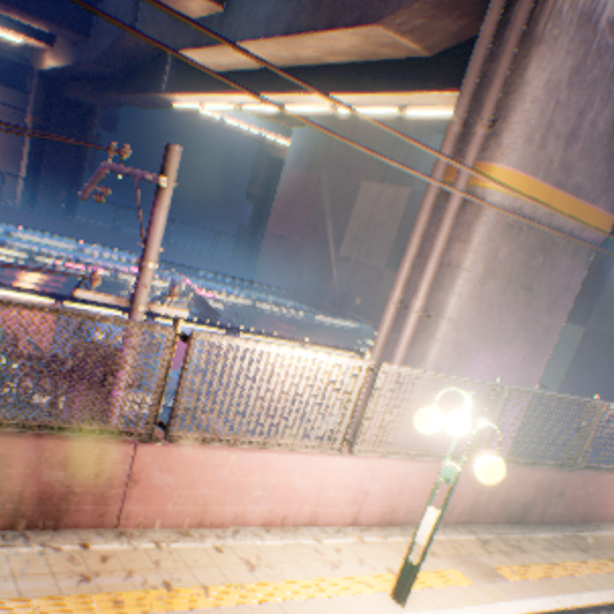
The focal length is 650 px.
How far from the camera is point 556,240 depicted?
11.6 metres

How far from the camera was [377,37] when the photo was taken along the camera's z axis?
43.1 ft

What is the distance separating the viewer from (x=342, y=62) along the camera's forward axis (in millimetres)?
15459

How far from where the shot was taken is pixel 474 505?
31.8ft

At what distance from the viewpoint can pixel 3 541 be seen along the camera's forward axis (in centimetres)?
553

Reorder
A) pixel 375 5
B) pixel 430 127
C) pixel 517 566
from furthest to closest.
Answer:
pixel 430 127 > pixel 375 5 > pixel 517 566

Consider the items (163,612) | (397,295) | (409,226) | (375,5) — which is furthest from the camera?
(409,226)

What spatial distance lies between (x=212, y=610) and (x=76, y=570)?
1.32 meters

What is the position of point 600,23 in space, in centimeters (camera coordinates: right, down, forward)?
(406, -380, 1068)

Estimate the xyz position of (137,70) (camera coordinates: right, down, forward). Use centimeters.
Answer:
(-641, -836, 2574)

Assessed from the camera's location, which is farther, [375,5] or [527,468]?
[375,5]

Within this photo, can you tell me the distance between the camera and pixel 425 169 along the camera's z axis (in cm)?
2572

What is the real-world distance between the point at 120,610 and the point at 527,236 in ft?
28.5

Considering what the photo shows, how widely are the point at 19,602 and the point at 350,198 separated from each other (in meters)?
25.3

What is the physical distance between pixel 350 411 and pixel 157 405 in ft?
8.19

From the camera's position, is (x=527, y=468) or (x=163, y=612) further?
(x=527, y=468)

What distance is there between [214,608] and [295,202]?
27.5m

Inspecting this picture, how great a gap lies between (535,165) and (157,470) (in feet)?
24.5

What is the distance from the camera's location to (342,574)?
7008 millimetres

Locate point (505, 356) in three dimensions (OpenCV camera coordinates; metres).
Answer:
(3.39, 0.99, 11.73)

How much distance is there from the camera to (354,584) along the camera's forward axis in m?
6.85

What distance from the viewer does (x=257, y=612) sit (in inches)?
225
